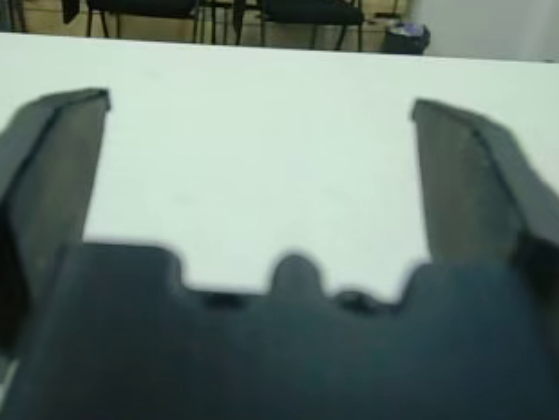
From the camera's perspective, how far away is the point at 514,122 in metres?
0.532

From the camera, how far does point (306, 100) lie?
52.9cm

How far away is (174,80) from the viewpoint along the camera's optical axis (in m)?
0.548

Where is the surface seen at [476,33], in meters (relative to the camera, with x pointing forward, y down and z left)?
(2.705, -0.904, -1.009)

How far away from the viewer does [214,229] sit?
0.330 m

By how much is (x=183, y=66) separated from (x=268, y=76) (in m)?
0.100

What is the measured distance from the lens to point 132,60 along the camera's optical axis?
0.594 m

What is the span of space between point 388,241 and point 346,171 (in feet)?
0.293

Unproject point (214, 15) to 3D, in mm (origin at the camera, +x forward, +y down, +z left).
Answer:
(2301, -869, 290)

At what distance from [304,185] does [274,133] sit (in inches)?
3.54

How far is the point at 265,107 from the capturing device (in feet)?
1.654

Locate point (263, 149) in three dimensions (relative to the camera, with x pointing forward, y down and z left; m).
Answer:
(0.429, -0.049, 0.013)

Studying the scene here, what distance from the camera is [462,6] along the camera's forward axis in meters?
2.634

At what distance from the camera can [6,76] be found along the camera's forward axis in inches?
20.31

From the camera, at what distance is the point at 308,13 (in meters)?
2.100
